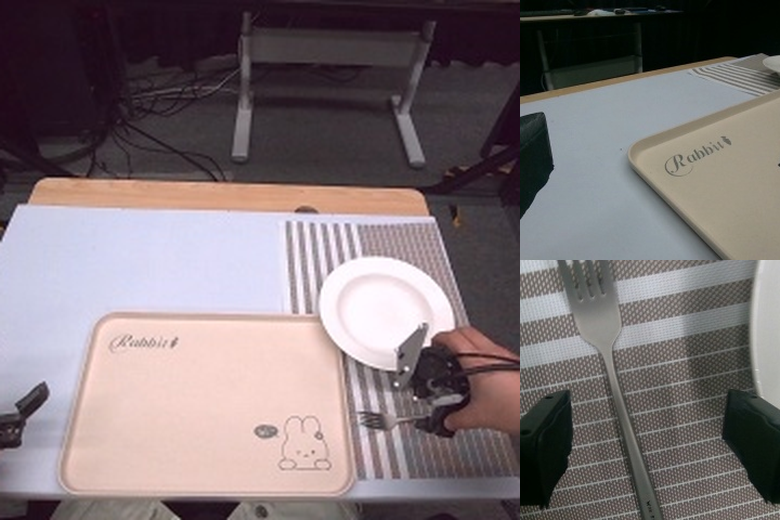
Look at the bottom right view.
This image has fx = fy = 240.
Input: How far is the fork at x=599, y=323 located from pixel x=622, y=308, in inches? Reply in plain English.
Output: In the real scene, the fork at x=599, y=323 and pixel x=622, y=308 are separated by 0.6 in, point to point.
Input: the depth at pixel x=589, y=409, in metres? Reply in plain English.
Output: Along the camera's viewing axis, pixel x=589, y=409 is 0.131 m out.
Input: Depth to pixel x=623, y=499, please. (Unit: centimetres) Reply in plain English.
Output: The distance between the lens and pixel x=623, y=499 is 15.0 cm.
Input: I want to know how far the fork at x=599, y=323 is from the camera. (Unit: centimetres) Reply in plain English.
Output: The camera sees the fork at x=599, y=323 at a depth of 12.0 cm.
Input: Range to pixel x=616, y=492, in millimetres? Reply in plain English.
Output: Pixel x=616, y=492 lies at roughly 147 mm from the camera.
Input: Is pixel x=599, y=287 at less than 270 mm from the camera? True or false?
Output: true
